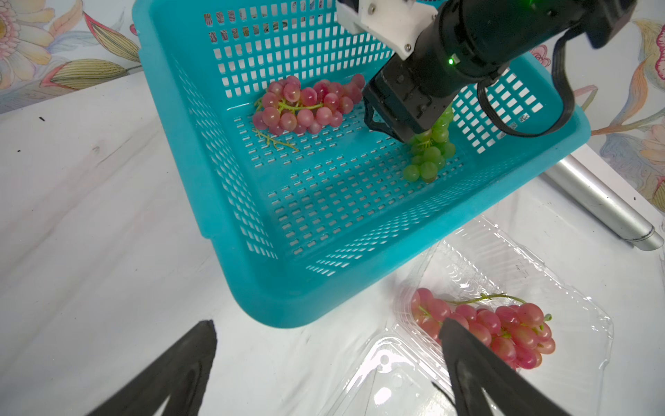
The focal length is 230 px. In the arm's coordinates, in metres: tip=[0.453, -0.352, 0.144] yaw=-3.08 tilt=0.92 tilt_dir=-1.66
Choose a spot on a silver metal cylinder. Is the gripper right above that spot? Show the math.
Silver metal cylinder: pixel (571, 175)
Spot straight below the gripper: (302, 326)
Error right in the picture: about 0.344 m
Error up in the picture: about 0.163 m
Picture right, in the arm's axes = (cos(yaw), sin(yaw)) = (cos(-3.08), sin(-3.08)) = (-0.998, -0.062)
Picture up, in the arm's axes = (-sin(yaw), cos(yaw)) = (0.062, -0.998)
Move = error right * picture right + error up * picture up = 0.344 * (-0.998, -0.062) + 0.163 * (0.062, -0.998) = (-0.333, -0.184) m
Target = tip + move = (0.453, -0.352) + (-0.333, -0.184) = (0.120, -0.536) m
Length of the move = sqrt((-0.333)^2 + (-0.184)^2) = 0.380 m
Lined up (within 0.02 m)? 0.380 >= 0.02, so no
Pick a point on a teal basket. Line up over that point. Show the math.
Teal basket: pixel (312, 220)
Spot straight below the gripper: (302, 326)
Error right in the picture: about 0.007 m
Error up in the picture: about 0.093 m
Picture right, in the arm's axes = (cos(yaw), sin(yaw)) = (cos(-3.08), sin(-3.08)) = (-0.998, -0.062)
Picture up, in the arm's axes = (-sin(yaw), cos(yaw)) = (0.062, -0.998)
Move = error right * picture right + error up * picture up = 0.007 * (-0.998, -0.062) + 0.093 * (0.062, -0.998) = (-0.001, -0.093) m
Target = tip + move = (0.453, -0.352) + (-0.001, -0.093) = (0.452, -0.445) m
Length of the move = sqrt((-0.001)^2 + (-0.093)^2) = 0.093 m
Lined up already (within 0.02 m)? 0.093 >= 0.02, so no
